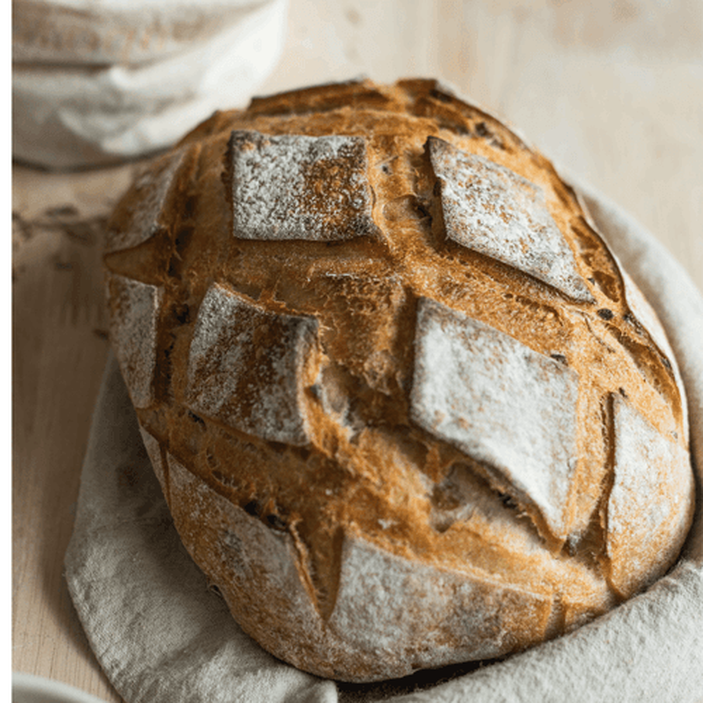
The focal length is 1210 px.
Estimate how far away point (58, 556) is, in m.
0.48
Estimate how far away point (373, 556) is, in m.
0.40
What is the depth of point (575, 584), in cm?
41.8
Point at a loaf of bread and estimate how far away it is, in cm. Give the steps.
Position in the image: (392, 380)
Edge pixels: (198, 127), (582, 620)
Size in the image = sqrt((582 - 198)**2 + (620 - 127)**2) = 625 px
Physical size ~ 22.0 cm
Distance = focal length * physical size / size in the image = 1210 * 22.0 / 625 = 42.6 cm
